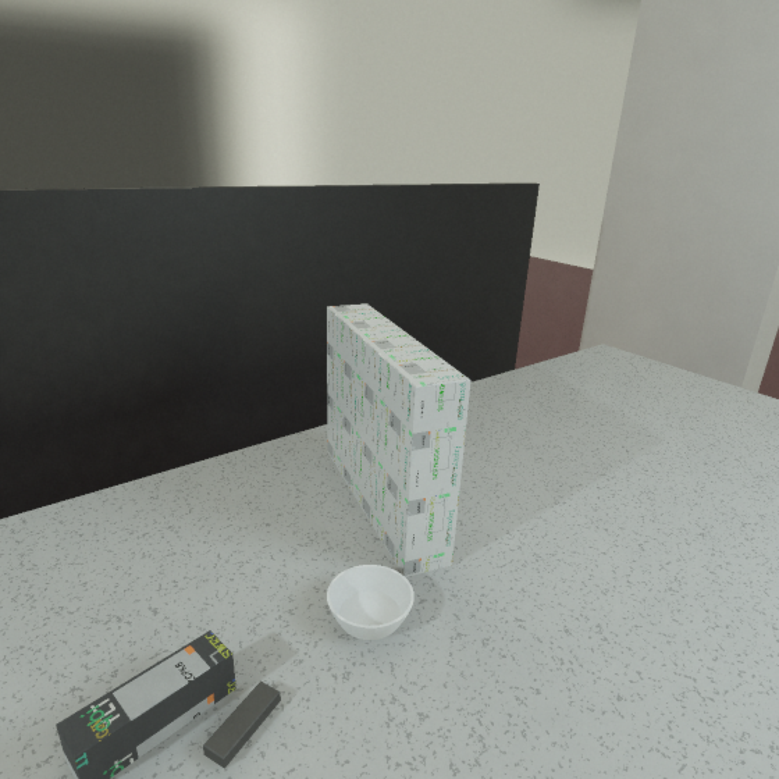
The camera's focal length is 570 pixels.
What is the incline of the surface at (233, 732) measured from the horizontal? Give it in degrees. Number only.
1
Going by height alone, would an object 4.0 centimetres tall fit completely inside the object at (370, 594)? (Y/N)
N
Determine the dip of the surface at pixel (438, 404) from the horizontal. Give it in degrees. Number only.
90
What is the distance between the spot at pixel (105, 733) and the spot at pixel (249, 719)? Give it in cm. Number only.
8.1
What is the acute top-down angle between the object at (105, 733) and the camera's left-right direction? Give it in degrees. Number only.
47
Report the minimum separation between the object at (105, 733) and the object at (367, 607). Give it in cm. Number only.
7.8
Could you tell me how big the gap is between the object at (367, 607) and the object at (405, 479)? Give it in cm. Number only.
1.7
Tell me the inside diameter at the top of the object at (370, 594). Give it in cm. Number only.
6.3
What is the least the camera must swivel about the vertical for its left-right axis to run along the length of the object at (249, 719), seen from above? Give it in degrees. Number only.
61
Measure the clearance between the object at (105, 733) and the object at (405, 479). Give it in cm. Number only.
16.0
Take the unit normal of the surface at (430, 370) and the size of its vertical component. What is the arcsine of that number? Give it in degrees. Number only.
90
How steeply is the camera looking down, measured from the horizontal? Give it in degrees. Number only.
23
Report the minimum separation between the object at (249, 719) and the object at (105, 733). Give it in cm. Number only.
1.5
